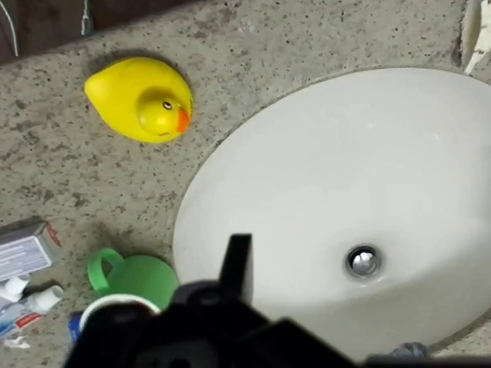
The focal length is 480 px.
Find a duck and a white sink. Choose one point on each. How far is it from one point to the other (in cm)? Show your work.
Duck: pixel (140, 100), depth ~ 40.0 cm
White sink: pixel (371, 151), depth ~ 50.3 cm
Gap across the image ~ 21.4 cm
Depth gap = 50.3 - 40.0 = 10.3 cm
Straight-line distance = sqrt(gap across the image**2 + depth gap**2) = sqrt(21.4**2 + 10.3**2) = 23.7 cm
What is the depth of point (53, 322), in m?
0.53
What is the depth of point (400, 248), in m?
0.57
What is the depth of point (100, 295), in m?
0.41
